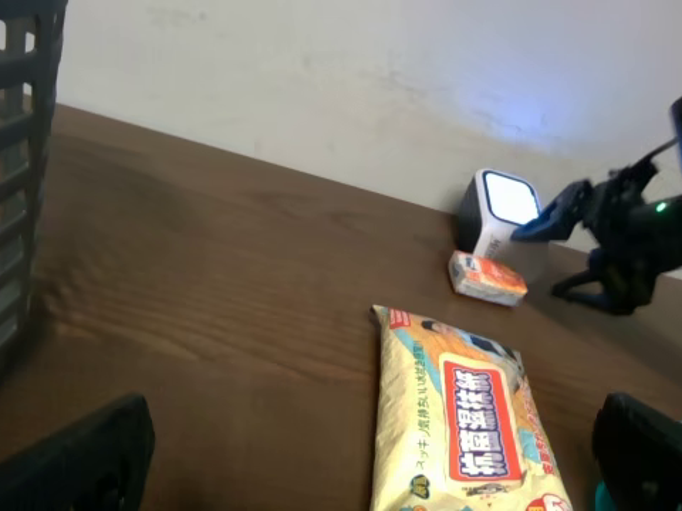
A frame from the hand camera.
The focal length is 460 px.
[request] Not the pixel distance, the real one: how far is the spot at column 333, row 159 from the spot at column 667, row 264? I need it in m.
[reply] 0.387
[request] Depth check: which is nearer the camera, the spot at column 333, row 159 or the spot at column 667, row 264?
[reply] spot at column 667, row 264
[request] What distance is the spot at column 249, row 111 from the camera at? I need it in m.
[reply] 0.563
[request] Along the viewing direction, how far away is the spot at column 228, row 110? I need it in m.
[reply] 0.563
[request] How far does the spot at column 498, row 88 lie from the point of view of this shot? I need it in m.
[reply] 0.549
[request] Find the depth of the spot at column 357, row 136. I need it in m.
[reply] 0.580
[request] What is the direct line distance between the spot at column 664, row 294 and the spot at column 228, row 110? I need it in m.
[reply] 0.642
